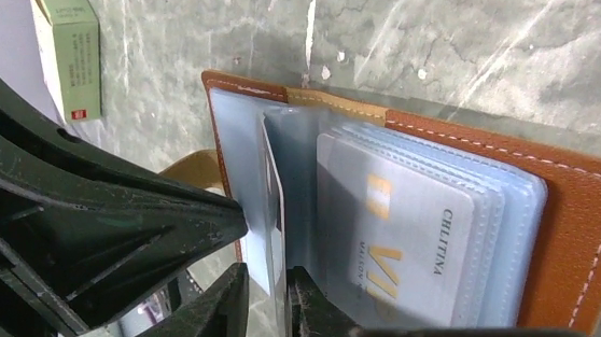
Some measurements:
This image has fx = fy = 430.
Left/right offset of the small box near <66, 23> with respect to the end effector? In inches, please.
5.9 inches to the left
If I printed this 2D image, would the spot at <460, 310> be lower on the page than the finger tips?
yes
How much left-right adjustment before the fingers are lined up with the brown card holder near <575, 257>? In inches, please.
2.4 inches to the right
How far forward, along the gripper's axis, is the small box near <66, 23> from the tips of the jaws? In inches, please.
8.2 inches
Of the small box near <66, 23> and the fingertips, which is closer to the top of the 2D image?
the small box near <66, 23>
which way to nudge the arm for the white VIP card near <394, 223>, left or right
right
